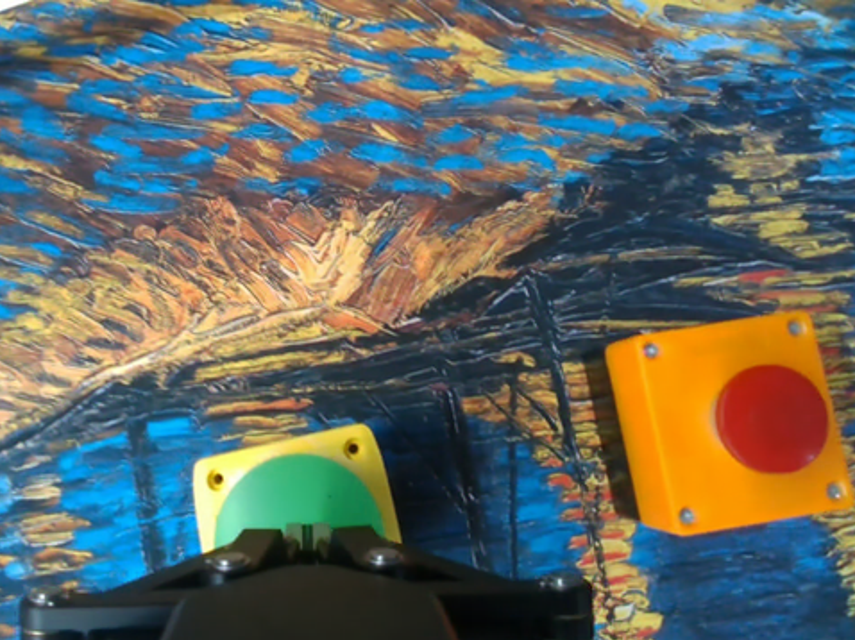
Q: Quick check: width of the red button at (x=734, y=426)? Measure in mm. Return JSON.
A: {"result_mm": 40}
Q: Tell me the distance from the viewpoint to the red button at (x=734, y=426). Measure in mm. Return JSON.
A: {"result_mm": 290}
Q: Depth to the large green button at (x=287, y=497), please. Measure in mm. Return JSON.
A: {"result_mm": 278}
